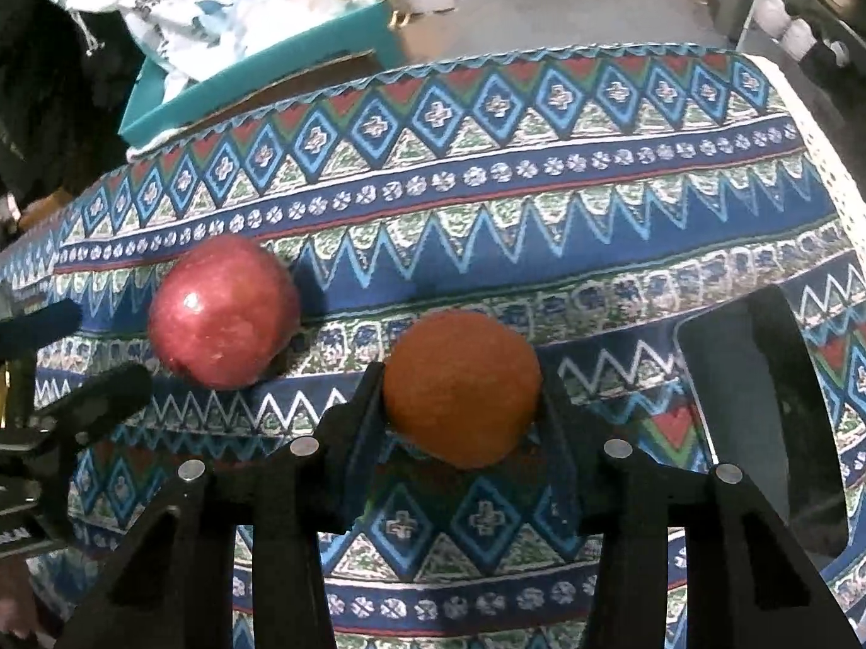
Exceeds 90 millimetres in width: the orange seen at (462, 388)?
No
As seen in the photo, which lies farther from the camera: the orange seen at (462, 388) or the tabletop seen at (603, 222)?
The tabletop
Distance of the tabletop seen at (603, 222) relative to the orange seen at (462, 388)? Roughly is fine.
13 centimetres
